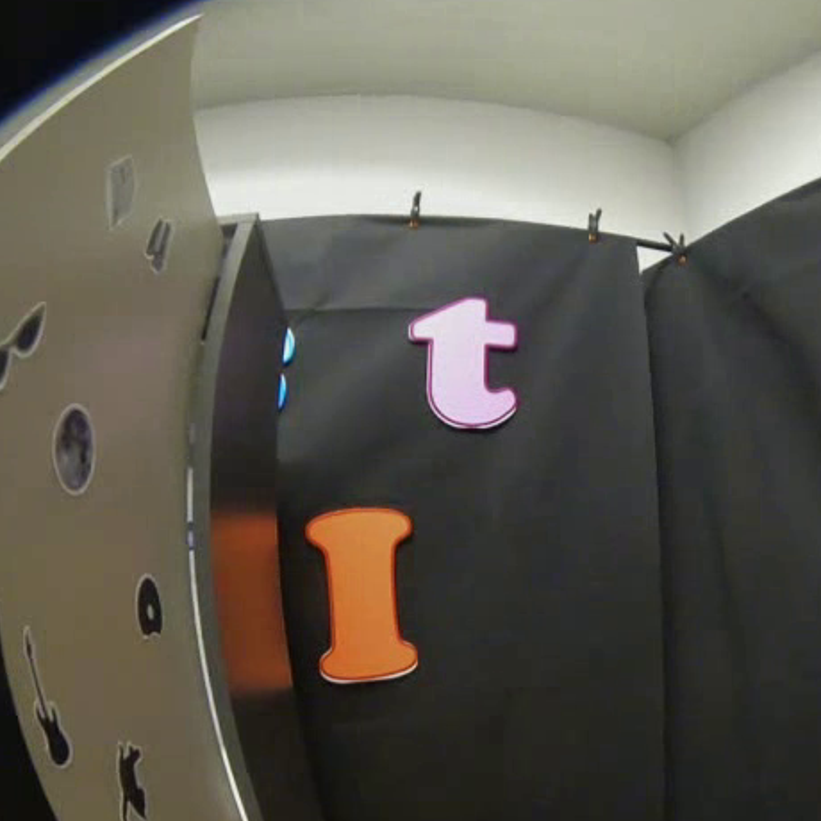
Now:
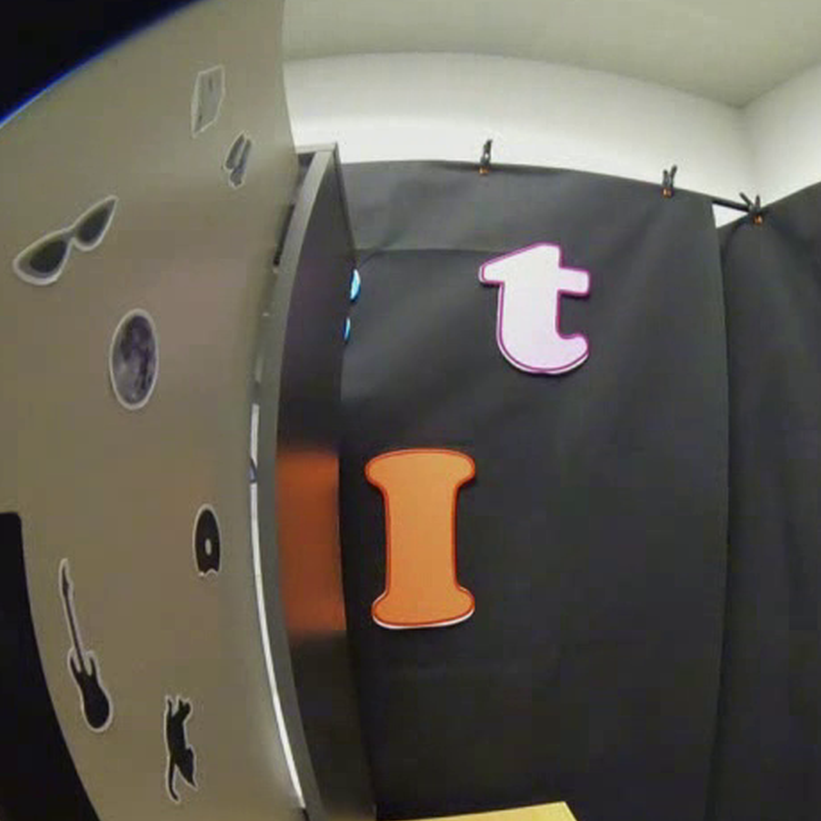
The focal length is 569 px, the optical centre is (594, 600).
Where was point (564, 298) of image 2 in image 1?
[492, 352]
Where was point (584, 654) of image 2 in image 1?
[528, 698]
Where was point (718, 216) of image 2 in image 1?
[642, 259]
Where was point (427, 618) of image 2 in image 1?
[373, 672]
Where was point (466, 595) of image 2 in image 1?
[410, 648]
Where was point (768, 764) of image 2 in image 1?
[719, 795]
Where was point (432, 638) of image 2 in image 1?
[379, 690]
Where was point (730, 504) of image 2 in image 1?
[663, 544]
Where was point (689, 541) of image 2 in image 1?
[624, 583]
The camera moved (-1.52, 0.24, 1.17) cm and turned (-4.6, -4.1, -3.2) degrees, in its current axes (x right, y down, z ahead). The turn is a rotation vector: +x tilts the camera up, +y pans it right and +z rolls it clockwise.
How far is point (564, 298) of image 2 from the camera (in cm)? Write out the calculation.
Same point in image 1: (492, 352)
Lens distortion: too large to triangulate
Depth ~ 35.0 cm
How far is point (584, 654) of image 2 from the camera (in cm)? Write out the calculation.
Same point in image 1: (528, 698)
Lens distortion: too large to triangulate
Depth ~ 40.8 cm
